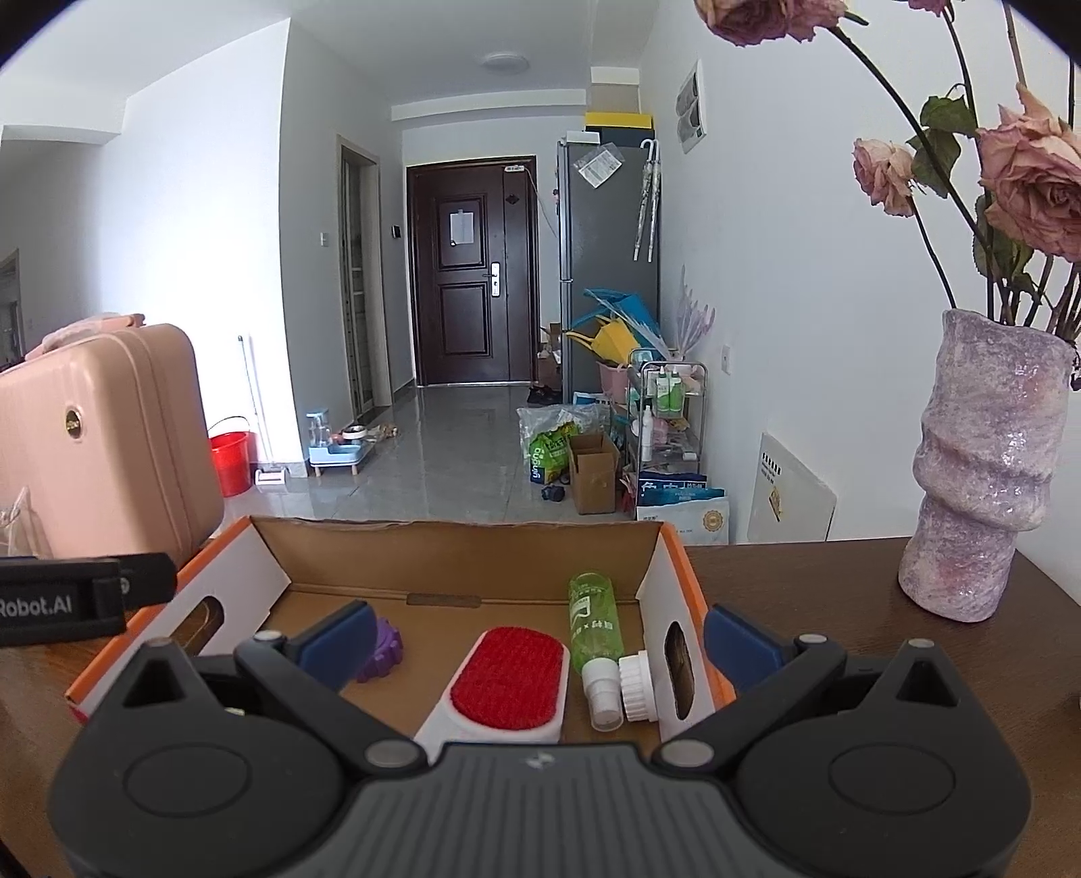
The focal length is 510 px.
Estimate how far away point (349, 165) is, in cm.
294.2
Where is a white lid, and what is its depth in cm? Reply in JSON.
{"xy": [636, 681], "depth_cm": 24.9}
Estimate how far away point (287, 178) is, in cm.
206.1
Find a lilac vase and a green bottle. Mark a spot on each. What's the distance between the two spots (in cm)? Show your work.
Lilac vase: pixel (963, 565), depth ≈ 29.0 cm
Green bottle: pixel (594, 620), depth ≈ 30.3 cm
Difference across the image ≈ 30.0 cm
Depth difference = 30.3 - 29.0 = 1.3 cm
Straight-line distance = √(difference across the image² + depth difference²) = √(30.0² + 1.3²) = 30.0 cm
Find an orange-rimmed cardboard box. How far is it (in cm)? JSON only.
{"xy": [444, 580], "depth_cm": 36.8}
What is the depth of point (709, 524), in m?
1.513
